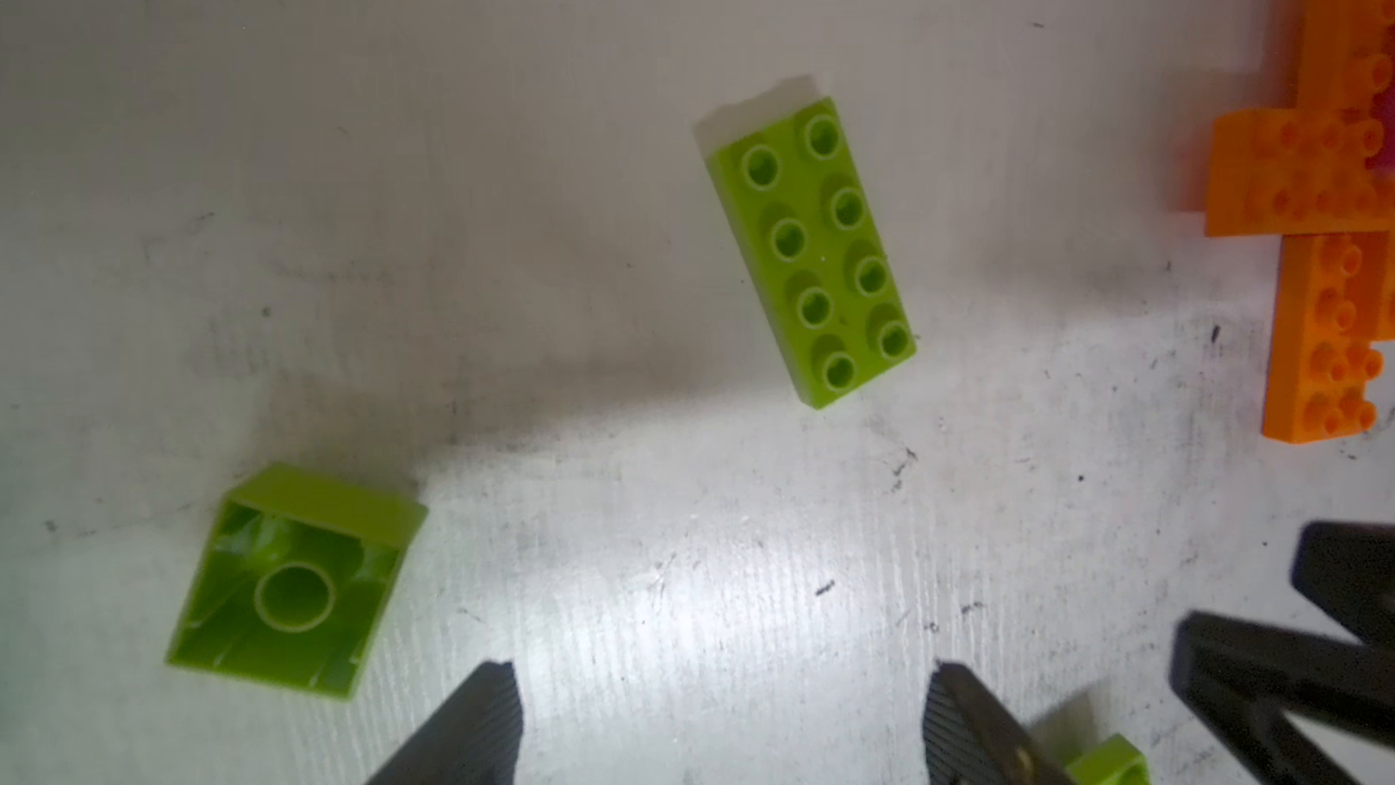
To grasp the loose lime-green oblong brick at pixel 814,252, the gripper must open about 31 mm.
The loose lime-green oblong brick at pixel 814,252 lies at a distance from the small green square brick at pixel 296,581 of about 124 mm.
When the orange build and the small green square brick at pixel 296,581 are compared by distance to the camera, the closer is the small green square brick.
